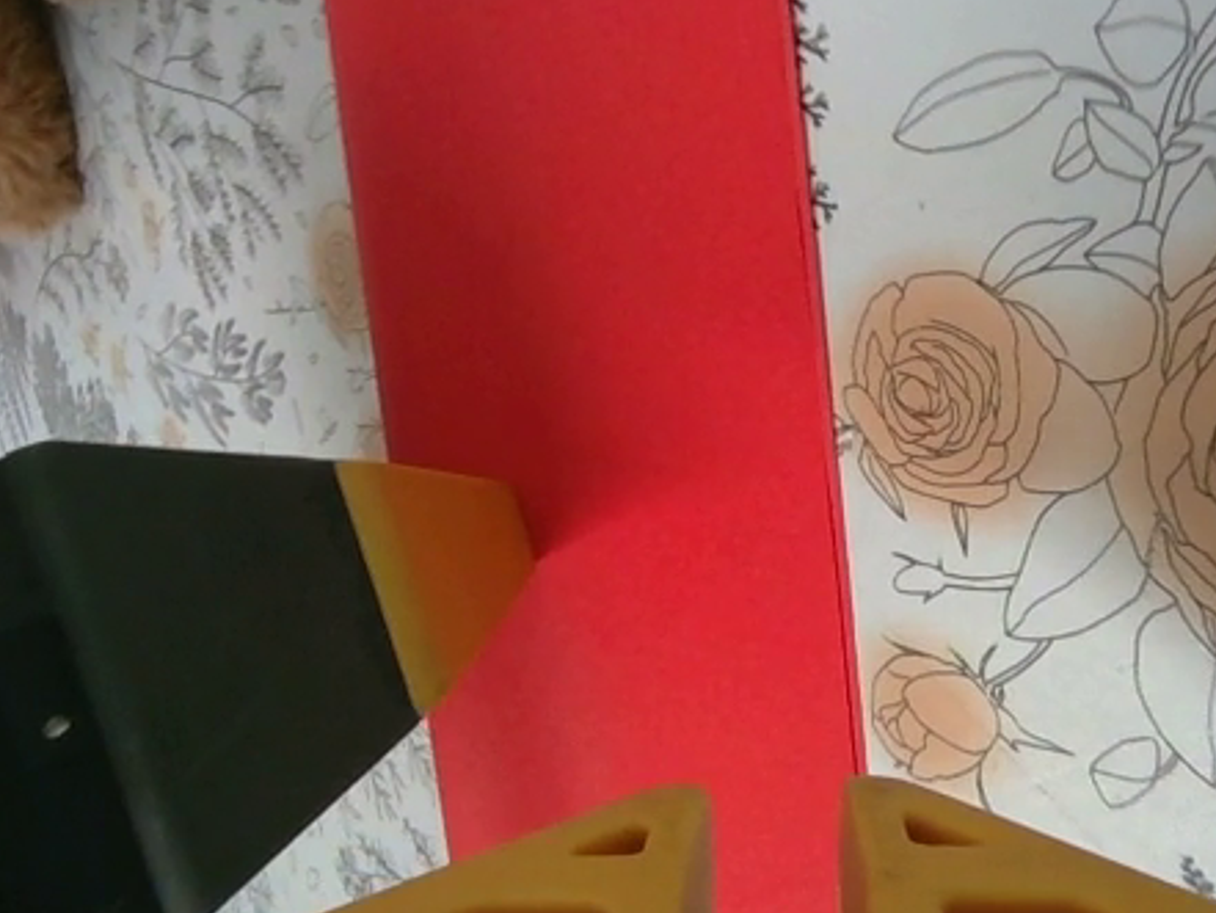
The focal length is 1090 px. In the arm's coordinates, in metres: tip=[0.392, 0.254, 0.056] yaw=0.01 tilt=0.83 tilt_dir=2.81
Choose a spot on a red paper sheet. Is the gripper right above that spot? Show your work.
Red paper sheet: at (561, 26)
Spot straight below the gripper: (1029, 696)
Gap right in the image ~ -0.077 m
Gap up in the image ~ 0.080 m
Image right, in the arm's axes = (cos(yaw), sin(yaw)) = (cos(0.01), sin(0.01)) = (1.000, 0.010)
Image up, in the arm's axes = (-sin(yaw), cos(yaw)) = (-0.010, 1.000)
Move = gap right * image right + gap up * image up = -0.077 * (1.000, 0.010) + 0.080 * (-0.010, 1.000) = (-0.078, 0.079) m
Goal = tip + move = (0.392, 0.254) + (-0.078, 0.079) = (0.314, 0.333) m
Length of the move = sqrt((-0.078)**2 + 0.079**2) = 0.111 m
Lined up (within 0.02 m)? 0.111 >= 0.02, so no
